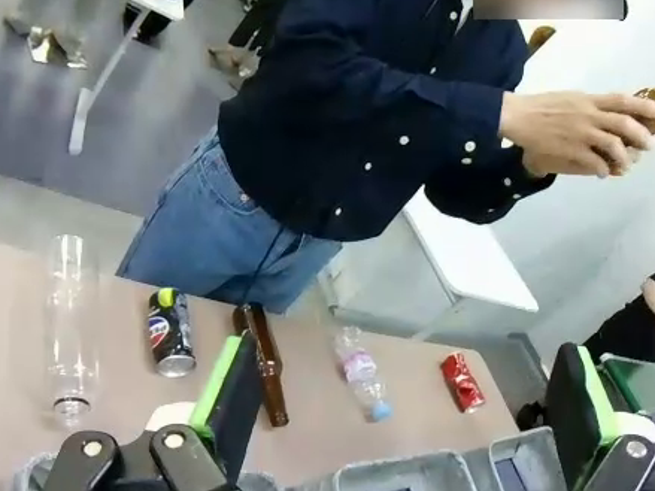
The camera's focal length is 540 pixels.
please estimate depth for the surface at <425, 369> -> about 109.5 cm
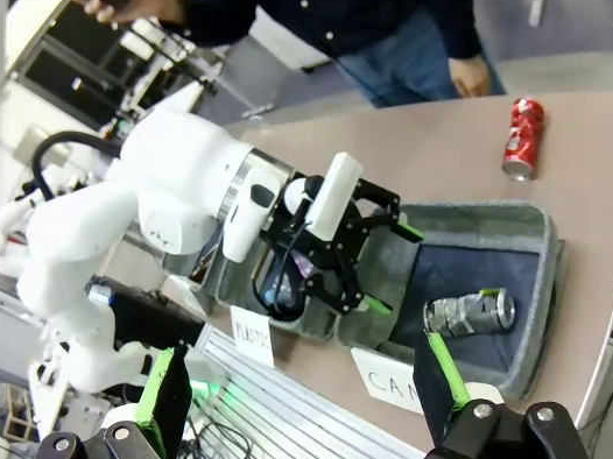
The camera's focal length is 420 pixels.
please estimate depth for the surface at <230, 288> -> about 89.4 cm
